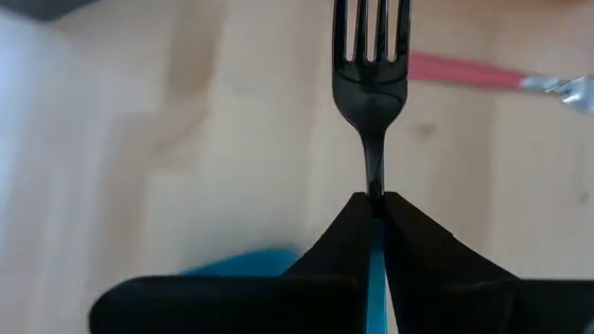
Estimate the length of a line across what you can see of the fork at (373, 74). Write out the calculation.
Physical size ~ 2.5 cm
Opposite edges: (332, 73), (407, 76)
Size in pixels = sqrt((407 - 332)**2 + (76 - 73)**2) = 75 px
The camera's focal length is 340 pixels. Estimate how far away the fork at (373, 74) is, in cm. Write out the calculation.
Distance from the camera = focal length * physical size / size in pixels = 340 * 2.5 / 75 = 11.3 cm
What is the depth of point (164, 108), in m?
0.298
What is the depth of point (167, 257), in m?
0.283
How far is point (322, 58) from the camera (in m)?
0.283
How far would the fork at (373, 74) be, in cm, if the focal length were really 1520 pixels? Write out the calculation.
Distance from the camera = focal length * physical size / size in pixels = 1520 * 2.5 / 75 = 50.7 cm
